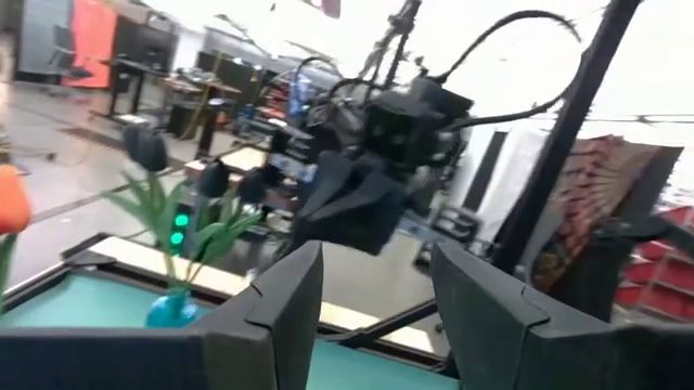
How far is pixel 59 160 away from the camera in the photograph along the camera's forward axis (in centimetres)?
330.9

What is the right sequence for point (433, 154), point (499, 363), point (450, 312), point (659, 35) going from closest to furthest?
1. point (499, 363)
2. point (450, 312)
3. point (433, 154)
4. point (659, 35)

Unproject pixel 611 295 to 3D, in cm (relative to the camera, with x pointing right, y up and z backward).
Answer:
(48.0, -17.9, -63.7)

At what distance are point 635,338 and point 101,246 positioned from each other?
0.87 meters

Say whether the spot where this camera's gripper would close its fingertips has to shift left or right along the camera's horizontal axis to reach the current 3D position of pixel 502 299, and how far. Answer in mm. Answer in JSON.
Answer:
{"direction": "right", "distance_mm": 20}

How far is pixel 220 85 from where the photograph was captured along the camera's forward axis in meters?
5.04

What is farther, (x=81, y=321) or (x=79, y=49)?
(x=79, y=49)

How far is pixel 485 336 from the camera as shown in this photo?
0.241ft

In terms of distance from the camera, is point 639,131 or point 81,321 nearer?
point 81,321

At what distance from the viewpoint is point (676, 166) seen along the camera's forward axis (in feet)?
6.50

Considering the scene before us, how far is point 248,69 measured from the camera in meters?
4.98

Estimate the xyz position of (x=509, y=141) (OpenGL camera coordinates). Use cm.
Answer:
(168.6, 59.6, -368.7)

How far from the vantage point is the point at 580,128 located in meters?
0.56

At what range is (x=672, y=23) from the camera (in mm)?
2890

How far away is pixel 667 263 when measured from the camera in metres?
3.37

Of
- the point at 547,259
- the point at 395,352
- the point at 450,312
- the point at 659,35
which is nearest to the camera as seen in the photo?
the point at 450,312

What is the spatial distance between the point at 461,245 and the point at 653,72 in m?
4.01

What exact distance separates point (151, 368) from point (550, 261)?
3083 mm

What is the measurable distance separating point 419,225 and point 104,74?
6.34 m

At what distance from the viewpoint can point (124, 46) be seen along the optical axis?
503.1 centimetres

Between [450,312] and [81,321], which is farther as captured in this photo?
[81,321]

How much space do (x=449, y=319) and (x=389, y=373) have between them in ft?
1.99

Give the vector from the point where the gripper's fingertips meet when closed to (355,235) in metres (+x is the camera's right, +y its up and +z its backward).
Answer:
(-0.006, -0.006, -0.123)

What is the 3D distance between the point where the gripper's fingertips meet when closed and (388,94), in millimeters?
200

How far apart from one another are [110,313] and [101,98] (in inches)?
235.77

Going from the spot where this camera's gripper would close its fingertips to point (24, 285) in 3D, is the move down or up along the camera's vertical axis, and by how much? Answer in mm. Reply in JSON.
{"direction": "down", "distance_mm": 117}

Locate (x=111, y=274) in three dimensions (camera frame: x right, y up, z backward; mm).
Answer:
(-436, -141, -637)
